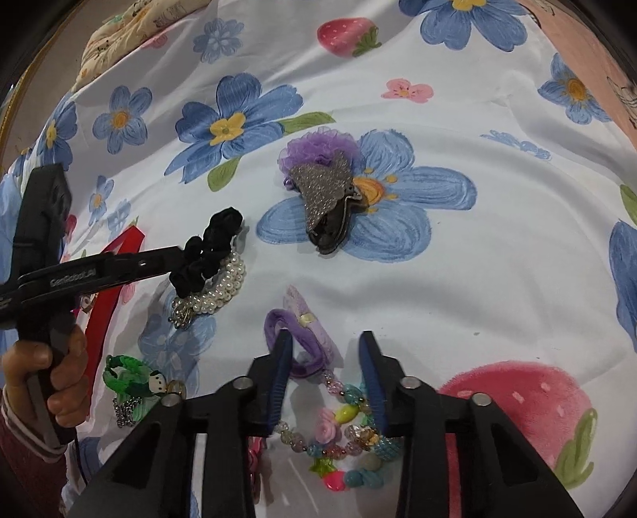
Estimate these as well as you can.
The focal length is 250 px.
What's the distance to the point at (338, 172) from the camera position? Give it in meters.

About 0.167 m from the camera.

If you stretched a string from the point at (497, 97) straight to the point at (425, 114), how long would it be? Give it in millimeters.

My estimate is 146 mm.

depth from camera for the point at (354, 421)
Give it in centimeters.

Somewhere near 10.6 cm.

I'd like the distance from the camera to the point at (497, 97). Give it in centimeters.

Somewhere near 22.3 cm.

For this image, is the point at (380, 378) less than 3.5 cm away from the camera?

no

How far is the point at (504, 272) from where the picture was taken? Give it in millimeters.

Somewhere near 120 mm.

